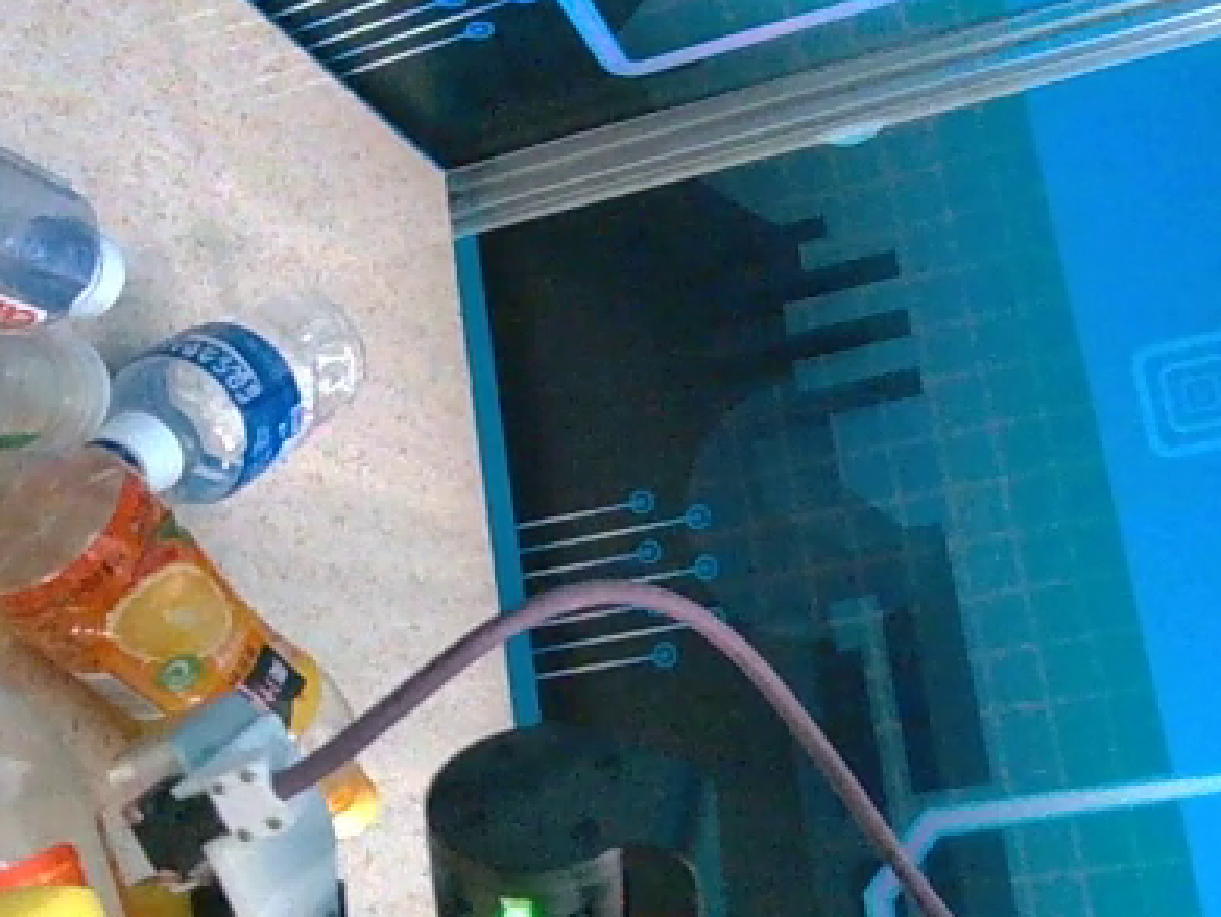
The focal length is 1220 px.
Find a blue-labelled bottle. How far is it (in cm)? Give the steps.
Location: (226, 399)
Edges: (191, 330), (278, 460)
Size in pixels = sqrt((278 - 191)^2 + (460 - 330)^2) = 156 px
True size ≈ 5.9 cm
Depth = focal length * true size / size in pixels = 1220 * 5.9 / 156 = 46.1 cm
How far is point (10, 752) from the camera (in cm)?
37.0
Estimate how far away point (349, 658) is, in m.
0.618
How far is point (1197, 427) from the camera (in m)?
0.781
